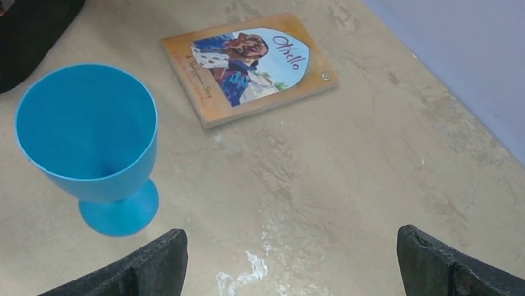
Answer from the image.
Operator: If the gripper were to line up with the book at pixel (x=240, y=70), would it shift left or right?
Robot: left
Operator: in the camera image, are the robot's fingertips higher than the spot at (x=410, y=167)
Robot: no
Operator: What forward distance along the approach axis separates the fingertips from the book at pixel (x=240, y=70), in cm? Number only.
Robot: 33.7
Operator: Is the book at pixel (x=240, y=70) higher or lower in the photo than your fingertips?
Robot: higher
